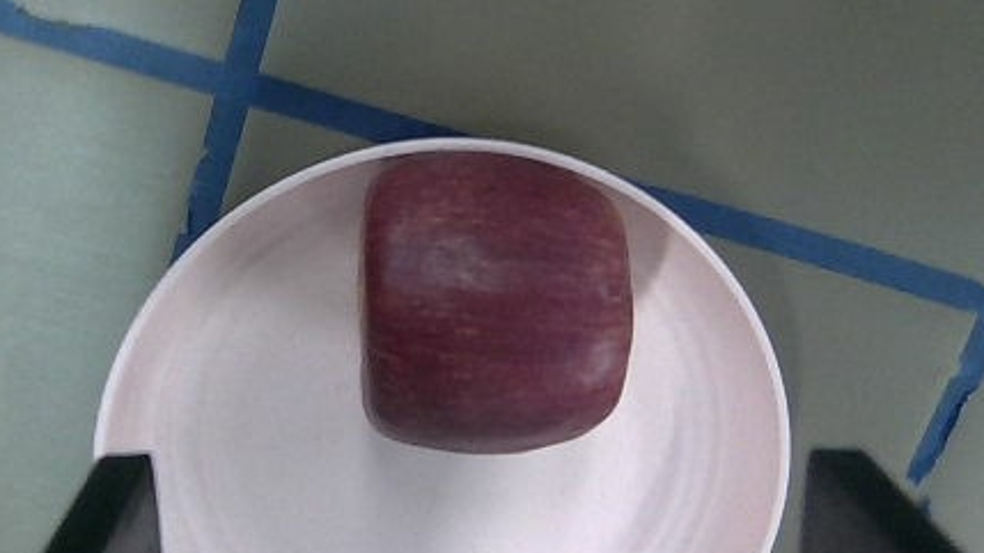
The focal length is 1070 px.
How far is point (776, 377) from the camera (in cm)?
29.8
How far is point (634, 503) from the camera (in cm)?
33.2
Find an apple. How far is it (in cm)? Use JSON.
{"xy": [496, 260], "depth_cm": 23.9}
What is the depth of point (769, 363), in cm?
29.7
